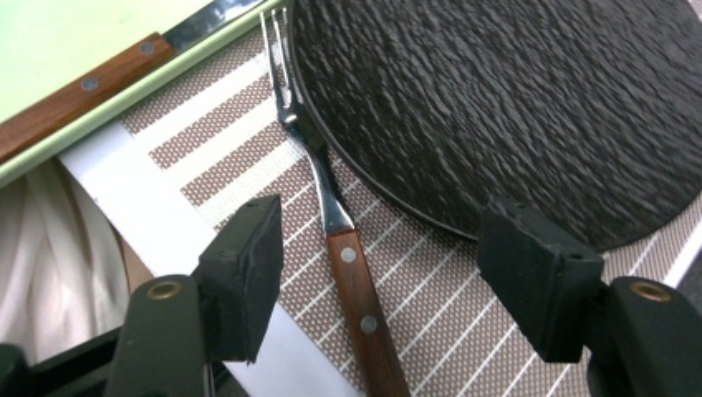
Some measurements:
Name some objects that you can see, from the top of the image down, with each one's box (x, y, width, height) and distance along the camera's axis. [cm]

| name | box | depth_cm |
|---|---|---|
| black round plate | [290, 0, 412, 250] | 17.2 |
| light green tray | [0, 0, 285, 187] | 16.3 |
| wooden handle knife | [0, 0, 263, 165] | 14.3 |
| brown striped placemat | [123, 31, 579, 364] | 16.0 |
| white cloth | [0, 160, 129, 204] | 20.4 |

